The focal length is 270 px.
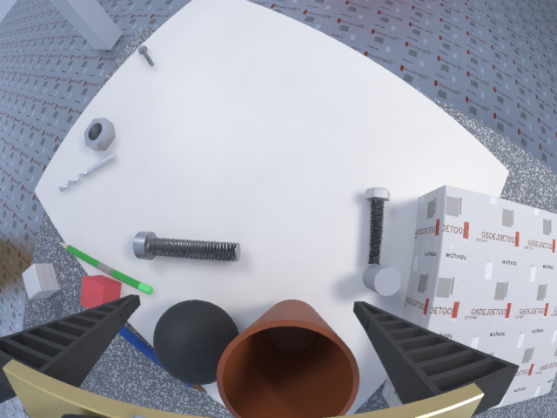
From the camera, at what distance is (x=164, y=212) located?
0.232 metres

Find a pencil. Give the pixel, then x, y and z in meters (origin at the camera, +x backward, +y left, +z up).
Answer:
[109, 270], at (-0.220, 0.163, -0.059)

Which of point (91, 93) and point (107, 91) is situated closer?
point (107, 91)

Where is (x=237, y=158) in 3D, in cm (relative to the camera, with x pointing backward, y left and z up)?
(-23.4, 3.7, 4.4)

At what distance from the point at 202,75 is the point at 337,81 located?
0.454 ft

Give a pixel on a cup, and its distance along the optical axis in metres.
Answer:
(288, 367), 0.174 metres

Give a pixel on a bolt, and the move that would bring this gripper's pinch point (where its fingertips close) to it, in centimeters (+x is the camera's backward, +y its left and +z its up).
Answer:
[183, 248], offset (-8.4, 6.0, 1.5)

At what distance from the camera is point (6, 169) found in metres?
1.077

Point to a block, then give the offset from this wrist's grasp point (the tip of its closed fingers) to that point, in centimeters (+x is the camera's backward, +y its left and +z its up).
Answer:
(98, 291), offset (-7.5, 14.4, -2.6)

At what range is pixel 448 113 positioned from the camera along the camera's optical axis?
0.748 ft

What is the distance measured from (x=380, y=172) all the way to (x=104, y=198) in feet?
0.890

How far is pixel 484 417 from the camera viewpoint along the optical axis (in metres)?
0.174

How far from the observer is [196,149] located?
0.239 meters

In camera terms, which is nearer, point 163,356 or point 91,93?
point 163,356

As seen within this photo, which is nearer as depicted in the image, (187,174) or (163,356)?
(163,356)

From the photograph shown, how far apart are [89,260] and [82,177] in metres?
0.092

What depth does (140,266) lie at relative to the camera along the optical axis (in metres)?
0.226

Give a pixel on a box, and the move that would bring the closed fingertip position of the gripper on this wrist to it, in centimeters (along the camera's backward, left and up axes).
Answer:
(486,283), offset (-3.4, -17.3, -0.9)

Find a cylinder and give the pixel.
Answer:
(382, 279)

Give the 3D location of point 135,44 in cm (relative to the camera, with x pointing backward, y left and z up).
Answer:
(-27.0, 18.5, 21.2)

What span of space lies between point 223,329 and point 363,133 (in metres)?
0.198

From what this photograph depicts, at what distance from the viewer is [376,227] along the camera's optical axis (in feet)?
0.668

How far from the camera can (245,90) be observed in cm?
24.5
